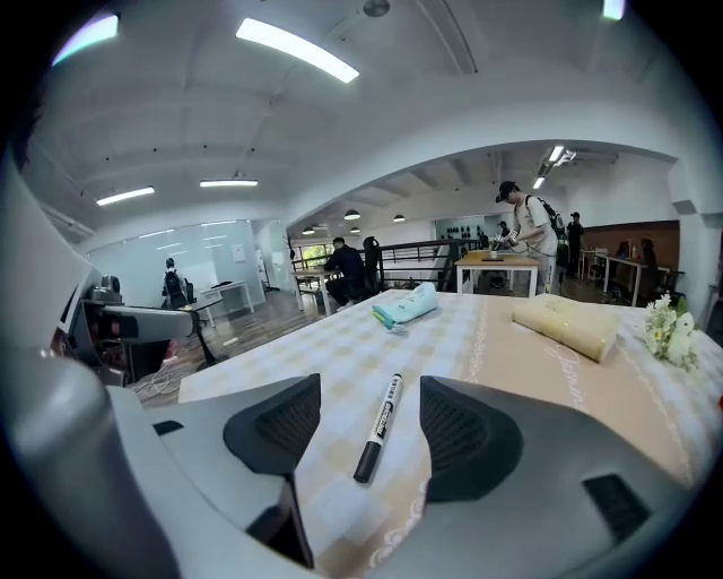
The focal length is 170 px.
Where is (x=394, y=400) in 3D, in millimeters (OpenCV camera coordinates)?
(38, 140, 200)

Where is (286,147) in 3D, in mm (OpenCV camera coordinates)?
(-1942, -3594, 3216)

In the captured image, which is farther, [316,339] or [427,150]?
[427,150]

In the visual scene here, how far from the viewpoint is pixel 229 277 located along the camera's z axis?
404.5 centimetres

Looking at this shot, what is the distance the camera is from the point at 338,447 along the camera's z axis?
148 mm

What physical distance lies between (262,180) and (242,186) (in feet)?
2.178

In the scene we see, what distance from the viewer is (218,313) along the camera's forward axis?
3.660 meters

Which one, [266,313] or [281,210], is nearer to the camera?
[266,313]

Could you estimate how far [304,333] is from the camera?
1.507ft

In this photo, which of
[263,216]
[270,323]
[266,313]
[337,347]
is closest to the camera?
[337,347]

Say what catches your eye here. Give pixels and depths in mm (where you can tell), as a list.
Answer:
- cream rolled pouch (565, 327)
- black-and-white marker pen (379, 425): 165 mm
- mint-green pencil pouch (408, 304): 447 mm

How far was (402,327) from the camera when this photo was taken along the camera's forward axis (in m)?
0.388

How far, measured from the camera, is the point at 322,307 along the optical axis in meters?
3.627

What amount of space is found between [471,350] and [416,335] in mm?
124

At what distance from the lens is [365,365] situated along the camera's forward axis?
0.960 ft

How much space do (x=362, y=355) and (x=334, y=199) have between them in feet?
13.070

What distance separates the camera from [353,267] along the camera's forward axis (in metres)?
2.516

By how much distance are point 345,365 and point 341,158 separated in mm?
4076
